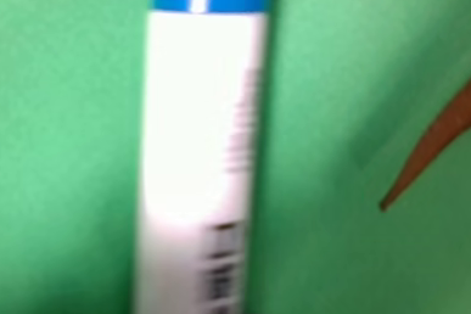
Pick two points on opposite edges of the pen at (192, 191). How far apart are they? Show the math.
Real size ≈ 1.5 cm
Edge pixels: (140, 188), (252, 196)
Apparent size = √((252 − 140)² + (196 − 188)²) = 112 px
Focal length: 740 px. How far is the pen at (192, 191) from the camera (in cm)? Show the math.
Depth = focal length × real size / apparent size = 740 × 1.5 / 112 = 9.9 cm
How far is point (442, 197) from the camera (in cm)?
11.4
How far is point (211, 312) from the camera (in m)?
0.102
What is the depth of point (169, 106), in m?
0.093
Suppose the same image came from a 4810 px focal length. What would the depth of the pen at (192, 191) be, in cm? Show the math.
Depth = focal length × real size / apparent size = 4810 × 1.5 / 112 = 64.4 cm
